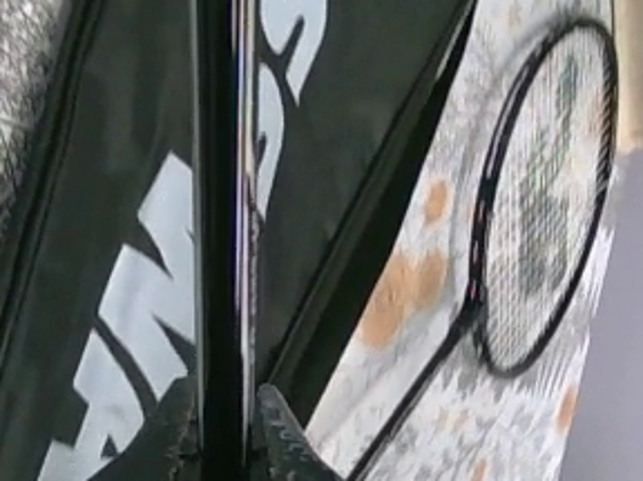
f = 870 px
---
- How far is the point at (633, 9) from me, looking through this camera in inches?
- Roughly 22.7 inches
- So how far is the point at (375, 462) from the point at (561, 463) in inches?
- Roughly 16.8 inches
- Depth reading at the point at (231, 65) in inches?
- Roughly 3.5 inches
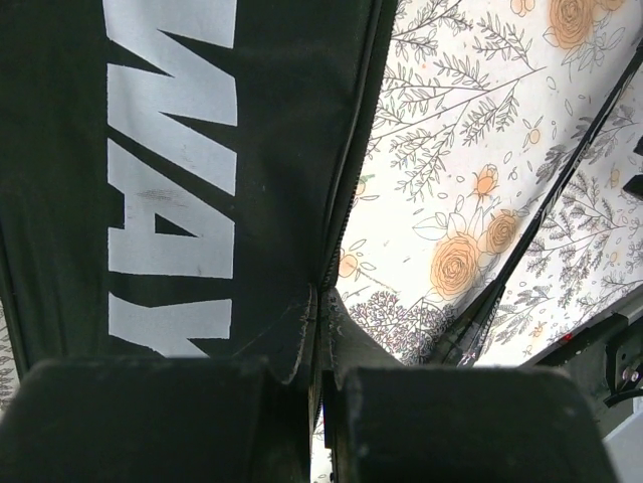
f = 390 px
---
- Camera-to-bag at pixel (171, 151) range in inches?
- Roughly 6.3 inches
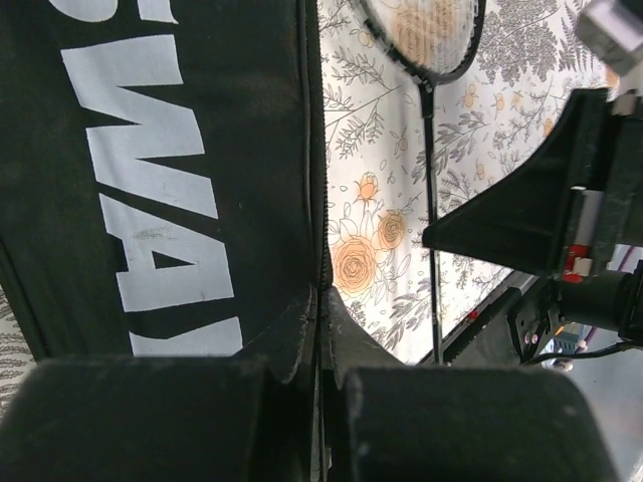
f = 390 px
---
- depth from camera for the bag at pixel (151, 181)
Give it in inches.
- Roughly 7.1 inches
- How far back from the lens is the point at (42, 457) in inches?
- Roughly 1.1 inches
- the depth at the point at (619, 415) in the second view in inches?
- Roughly 14.9 inches
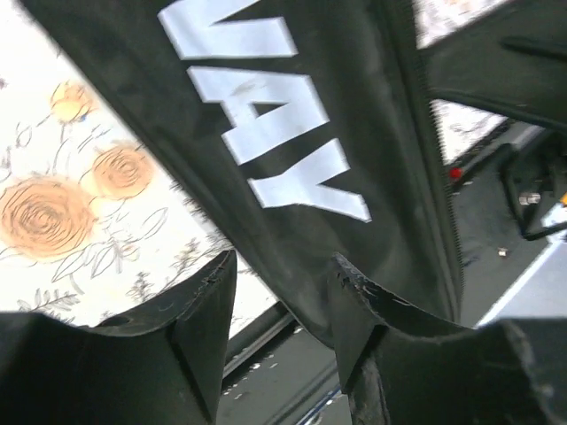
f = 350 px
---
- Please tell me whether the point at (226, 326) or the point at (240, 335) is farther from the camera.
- The point at (240, 335)
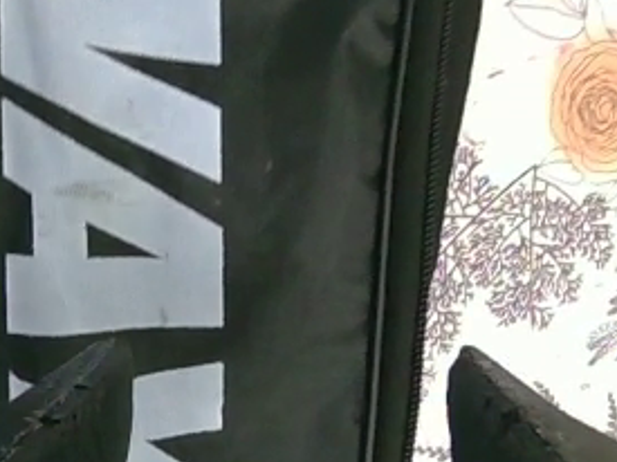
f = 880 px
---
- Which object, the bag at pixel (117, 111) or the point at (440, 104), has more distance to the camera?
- The point at (440, 104)
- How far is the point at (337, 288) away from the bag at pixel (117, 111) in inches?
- Roughly 2.5 inches
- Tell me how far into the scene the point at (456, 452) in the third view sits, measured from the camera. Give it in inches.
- Roughly 1.1 inches
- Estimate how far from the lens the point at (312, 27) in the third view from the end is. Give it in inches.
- Roughly 8.4 inches
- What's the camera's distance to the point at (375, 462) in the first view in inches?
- Roughly 16.6 inches
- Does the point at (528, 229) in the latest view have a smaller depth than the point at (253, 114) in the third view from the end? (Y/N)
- N
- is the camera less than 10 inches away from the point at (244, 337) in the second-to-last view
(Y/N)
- Y
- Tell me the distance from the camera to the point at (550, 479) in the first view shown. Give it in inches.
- Roughly 28.1 inches
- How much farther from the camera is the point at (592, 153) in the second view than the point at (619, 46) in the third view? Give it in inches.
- 3.2 inches
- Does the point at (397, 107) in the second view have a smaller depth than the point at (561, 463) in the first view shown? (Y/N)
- Y
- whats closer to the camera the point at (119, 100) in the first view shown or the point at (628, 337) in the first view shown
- The point at (119, 100) in the first view shown
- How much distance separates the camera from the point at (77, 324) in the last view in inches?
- Roughly 7.4 inches
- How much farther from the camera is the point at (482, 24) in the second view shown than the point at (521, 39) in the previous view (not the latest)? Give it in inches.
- 3.6 inches
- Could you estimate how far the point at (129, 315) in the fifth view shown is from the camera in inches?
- Roughly 7.5 inches
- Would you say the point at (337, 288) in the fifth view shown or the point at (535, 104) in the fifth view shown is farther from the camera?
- The point at (535, 104) in the fifth view shown
